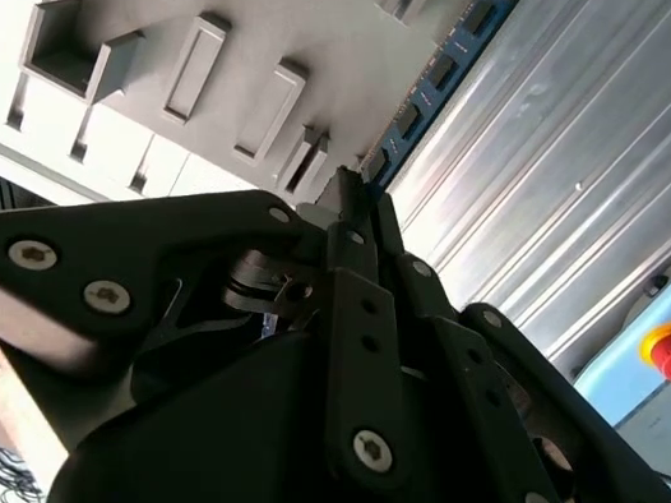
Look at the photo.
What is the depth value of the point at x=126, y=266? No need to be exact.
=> Its depth is about 3 inches.
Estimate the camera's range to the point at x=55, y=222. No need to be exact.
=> About 3 inches.
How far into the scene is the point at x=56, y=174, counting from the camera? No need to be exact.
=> That's 12 inches.
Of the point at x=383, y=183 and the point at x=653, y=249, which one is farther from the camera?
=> The point at x=653, y=249 is the more distant one.
